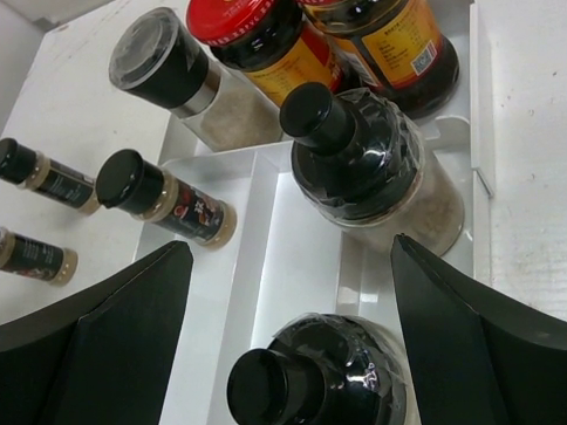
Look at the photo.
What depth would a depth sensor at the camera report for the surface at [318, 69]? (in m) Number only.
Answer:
0.298
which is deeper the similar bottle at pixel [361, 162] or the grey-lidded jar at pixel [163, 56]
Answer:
grey-lidded jar
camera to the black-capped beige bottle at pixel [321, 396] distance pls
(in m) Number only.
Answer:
0.159
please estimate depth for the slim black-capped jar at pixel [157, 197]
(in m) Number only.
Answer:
0.314
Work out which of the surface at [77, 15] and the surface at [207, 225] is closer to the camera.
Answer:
surface at [207, 225]
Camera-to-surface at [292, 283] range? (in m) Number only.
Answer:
0.328
